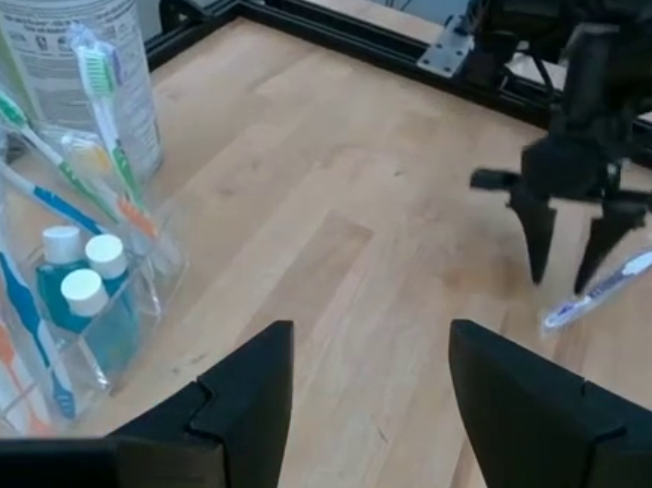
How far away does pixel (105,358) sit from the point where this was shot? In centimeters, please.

32.6

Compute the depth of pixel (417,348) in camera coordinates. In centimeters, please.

39.4

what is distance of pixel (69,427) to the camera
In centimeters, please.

32.3

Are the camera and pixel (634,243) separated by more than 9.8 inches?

yes

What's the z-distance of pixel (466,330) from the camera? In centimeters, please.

10.0

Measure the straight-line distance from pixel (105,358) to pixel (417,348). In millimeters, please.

234

